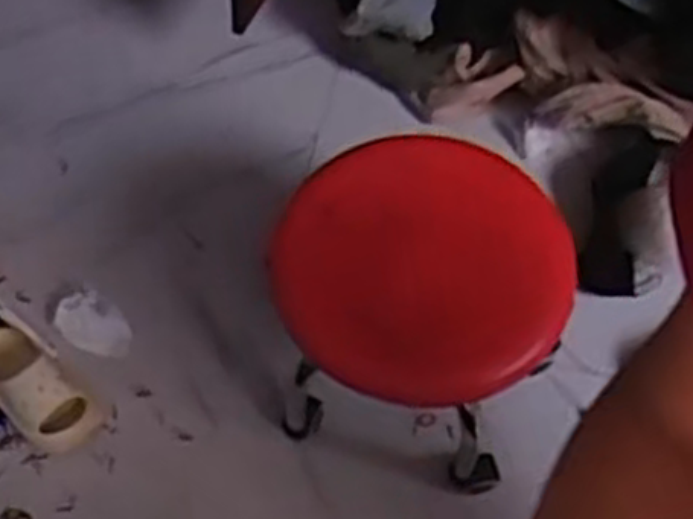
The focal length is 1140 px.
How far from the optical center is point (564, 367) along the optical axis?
161.5 cm

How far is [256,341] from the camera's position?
159.5 cm

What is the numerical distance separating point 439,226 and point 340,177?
13.0cm

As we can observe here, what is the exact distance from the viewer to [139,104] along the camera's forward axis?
1889 mm

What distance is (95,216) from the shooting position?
176.1cm

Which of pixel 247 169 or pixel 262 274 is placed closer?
pixel 262 274

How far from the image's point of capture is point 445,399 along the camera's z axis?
1259mm

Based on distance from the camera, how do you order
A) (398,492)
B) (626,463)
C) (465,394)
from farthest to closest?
(398,492), (465,394), (626,463)

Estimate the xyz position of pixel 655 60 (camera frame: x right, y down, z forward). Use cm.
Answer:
(45.5, -29.4, 171.5)

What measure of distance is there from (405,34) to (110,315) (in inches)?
24.66

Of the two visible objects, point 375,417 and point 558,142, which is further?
point 558,142

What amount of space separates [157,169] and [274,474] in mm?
559

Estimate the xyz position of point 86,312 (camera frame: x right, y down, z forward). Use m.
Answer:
(-0.373, 0.076, 1.616)

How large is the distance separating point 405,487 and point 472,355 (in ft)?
1.027

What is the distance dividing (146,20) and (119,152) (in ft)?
1.030

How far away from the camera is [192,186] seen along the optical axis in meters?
1.844

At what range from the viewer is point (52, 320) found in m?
1.656

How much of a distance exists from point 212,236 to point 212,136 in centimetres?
26.6

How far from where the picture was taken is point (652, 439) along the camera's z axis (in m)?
0.494

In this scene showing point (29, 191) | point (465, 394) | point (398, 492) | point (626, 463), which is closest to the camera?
point (626, 463)

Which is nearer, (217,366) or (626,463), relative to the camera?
(626,463)

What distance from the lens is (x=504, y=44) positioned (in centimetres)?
177.5

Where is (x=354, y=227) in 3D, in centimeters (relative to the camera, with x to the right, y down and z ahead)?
(0.9, -3.7, 130.7)
